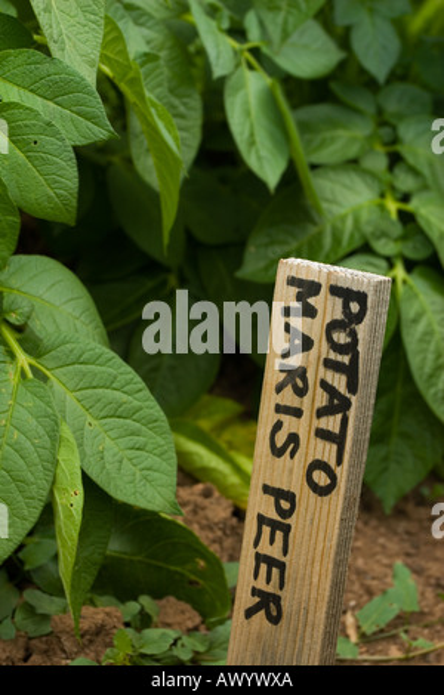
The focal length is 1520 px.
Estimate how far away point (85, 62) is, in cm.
78.1
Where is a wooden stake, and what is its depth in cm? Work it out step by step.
Pixel: (308, 463)
Opposite edges: (278, 664), (338, 268)
Size in pixels = sqrt((338 - 278)^2 + (664 - 268)^2) = 401 px
Actual size: about 20.0 cm
Distance = focal length * actual size / size in pixels = 1520 * 20.0 / 401 = 75.8 cm
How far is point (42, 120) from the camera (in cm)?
76.2
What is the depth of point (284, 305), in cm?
76.0
